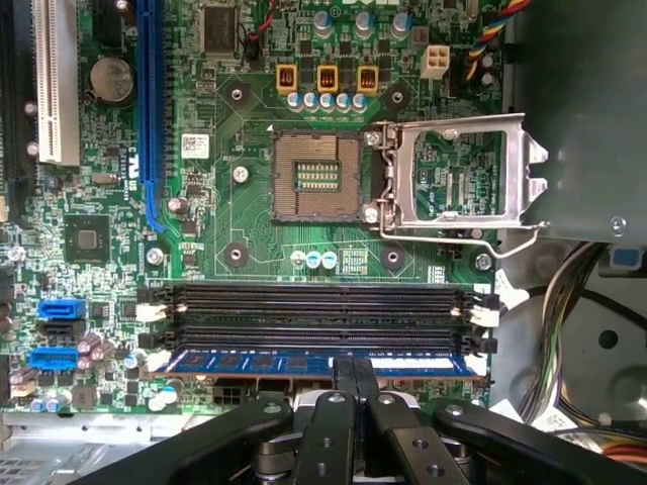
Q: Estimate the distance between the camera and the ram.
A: 0.178 m, roughly.
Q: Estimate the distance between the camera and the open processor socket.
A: 0.188 m, roughly.
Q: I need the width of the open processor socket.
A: I'd put it at 0.040 m.
